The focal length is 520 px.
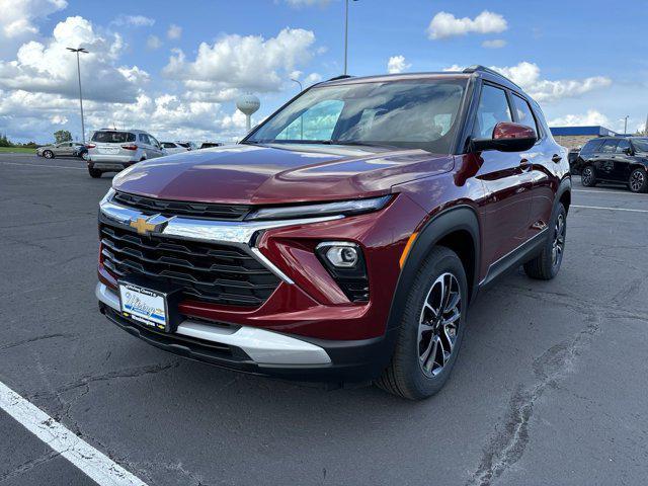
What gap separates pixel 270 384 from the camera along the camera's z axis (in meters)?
2.93

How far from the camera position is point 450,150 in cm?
292

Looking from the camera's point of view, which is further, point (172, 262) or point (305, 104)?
point (305, 104)

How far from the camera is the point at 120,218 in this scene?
100 inches

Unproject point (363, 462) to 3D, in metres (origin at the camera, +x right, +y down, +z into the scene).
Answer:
(0.18, 0.96, 2.27)

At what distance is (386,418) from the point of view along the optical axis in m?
2.61

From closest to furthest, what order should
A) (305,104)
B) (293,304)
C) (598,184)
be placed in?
(293,304) < (305,104) < (598,184)

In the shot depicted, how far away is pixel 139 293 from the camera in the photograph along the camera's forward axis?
2416mm

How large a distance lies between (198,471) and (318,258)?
3.39 ft

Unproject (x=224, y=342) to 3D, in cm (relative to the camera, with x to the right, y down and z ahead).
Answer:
(-43, 43, 220)

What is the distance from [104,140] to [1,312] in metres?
14.3

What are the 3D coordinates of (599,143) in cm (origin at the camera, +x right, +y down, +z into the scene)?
(870, -315, 1627)

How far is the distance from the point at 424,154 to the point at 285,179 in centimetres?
92

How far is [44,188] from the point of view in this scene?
1288cm

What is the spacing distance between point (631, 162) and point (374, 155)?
15.5m

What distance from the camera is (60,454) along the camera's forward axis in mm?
2256

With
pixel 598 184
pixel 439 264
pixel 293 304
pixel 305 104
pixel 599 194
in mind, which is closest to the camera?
pixel 293 304

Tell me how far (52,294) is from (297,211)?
3211 millimetres

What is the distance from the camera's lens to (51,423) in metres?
2.49

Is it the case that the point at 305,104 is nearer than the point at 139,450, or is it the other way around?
the point at 139,450

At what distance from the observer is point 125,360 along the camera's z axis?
317 centimetres

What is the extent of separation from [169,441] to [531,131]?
2.66 meters

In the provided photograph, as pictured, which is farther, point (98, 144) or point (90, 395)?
point (98, 144)
